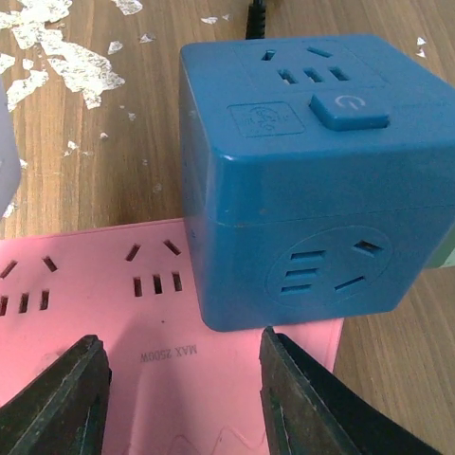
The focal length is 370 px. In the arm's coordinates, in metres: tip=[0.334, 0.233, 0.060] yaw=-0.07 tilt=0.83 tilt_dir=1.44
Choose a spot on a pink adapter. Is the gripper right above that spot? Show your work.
Pink adapter: pixel (118, 284)
Spot straight below the gripper: (183, 357)
Error right in the image ≈ -0.021 m
Error up in the image ≈ 0.022 m
Image right, in the arm's axes = (cos(yaw), sin(yaw)) = (cos(-0.07), sin(-0.07)) = (0.998, -0.070)
Image up, in the arm's axes = (-sin(yaw), cos(yaw)) = (0.070, 0.998)
Move = error right × image right + error up × image up = -0.021 × (0.998, -0.070) + 0.022 × (0.070, 0.998) = (-0.019, 0.023) m
New position = tip + move = (0.334, 0.233) + (-0.019, 0.023) = (0.315, 0.256) m
Length of the move = √((-0.019)² + 0.023²) = 0.030 m
Lined up (within 0.02 m)? 0.030 ≥ 0.02, so no
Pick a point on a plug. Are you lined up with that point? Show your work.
Plug: pixel (335, 158)
Spot straight below the gripper: (183, 357)
Error right in the image ≈ 0.024 m
Error up in the image ≈ 0.031 m
Image right, in the arm's axes = (cos(yaw), sin(yaw)) = (cos(-0.07), sin(-0.07)) = (0.998, -0.070)
Image up, in the arm's axes = (-sin(yaw), cos(yaw)) = (0.070, 0.998)
Move = error right × image right + error up × image up = 0.024 × (0.998, -0.070) + 0.031 × (0.070, 0.998) = (0.026, 0.029) m
New position = tip + move = (0.334, 0.233) + (0.026, 0.029) = (0.360, 0.262) m
Length of the move = √(0.026² + 0.029²) = 0.039 m
Lined up (within 0.02 m)? 0.039 ≥ 0.02, so no
